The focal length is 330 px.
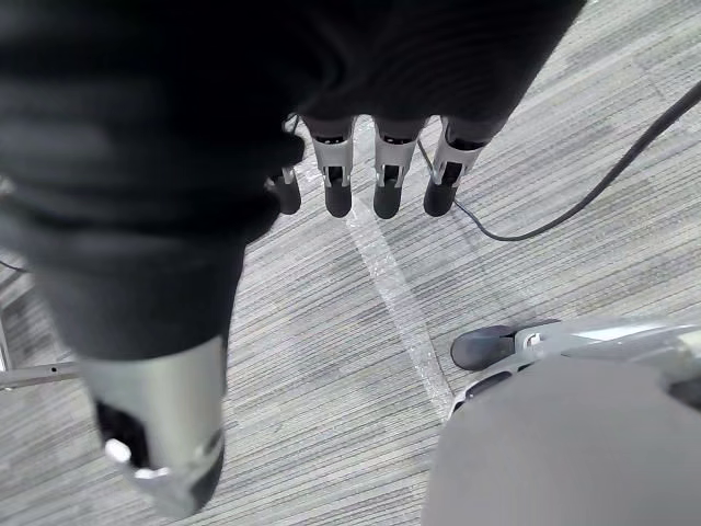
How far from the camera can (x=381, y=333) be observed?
61.6 centimetres

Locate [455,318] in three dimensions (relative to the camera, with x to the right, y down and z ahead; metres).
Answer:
(0.197, 0.073, 0.578)

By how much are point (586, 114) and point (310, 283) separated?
1.787 ft

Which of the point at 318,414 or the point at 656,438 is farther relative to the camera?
the point at 318,414

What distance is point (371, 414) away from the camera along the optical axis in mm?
620

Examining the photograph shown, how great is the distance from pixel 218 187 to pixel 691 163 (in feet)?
2.37

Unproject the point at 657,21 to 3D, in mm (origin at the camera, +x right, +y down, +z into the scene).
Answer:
(504, -409, 506)

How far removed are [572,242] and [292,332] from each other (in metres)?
0.52

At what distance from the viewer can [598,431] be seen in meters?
0.08

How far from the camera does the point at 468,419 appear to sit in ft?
0.42

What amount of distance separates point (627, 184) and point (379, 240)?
398 millimetres

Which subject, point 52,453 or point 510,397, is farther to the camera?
point 52,453

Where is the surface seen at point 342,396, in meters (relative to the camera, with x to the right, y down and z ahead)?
(0.000, 0.230, 0.636)

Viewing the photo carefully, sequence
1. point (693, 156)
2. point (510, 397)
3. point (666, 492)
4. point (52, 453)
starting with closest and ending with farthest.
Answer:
point (666, 492) → point (510, 397) → point (693, 156) → point (52, 453)

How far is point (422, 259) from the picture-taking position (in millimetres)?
595

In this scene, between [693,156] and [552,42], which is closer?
[552,42]

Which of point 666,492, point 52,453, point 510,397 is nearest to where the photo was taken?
point 666,492

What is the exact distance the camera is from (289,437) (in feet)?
2.18

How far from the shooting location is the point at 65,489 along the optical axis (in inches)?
29.58

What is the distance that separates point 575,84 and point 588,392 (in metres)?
0.63

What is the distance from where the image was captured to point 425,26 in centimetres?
6.0

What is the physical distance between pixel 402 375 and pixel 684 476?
56.5 cm

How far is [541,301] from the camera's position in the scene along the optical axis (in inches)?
21.33
